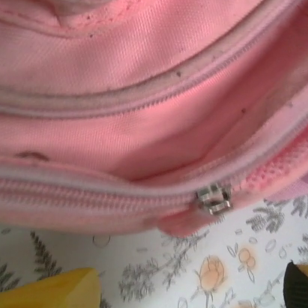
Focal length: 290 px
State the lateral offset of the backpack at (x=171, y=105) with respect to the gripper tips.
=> Left by 8 millimeters
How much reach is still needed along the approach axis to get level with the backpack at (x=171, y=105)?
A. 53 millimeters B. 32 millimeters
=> B
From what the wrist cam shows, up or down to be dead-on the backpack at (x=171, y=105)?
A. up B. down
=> A
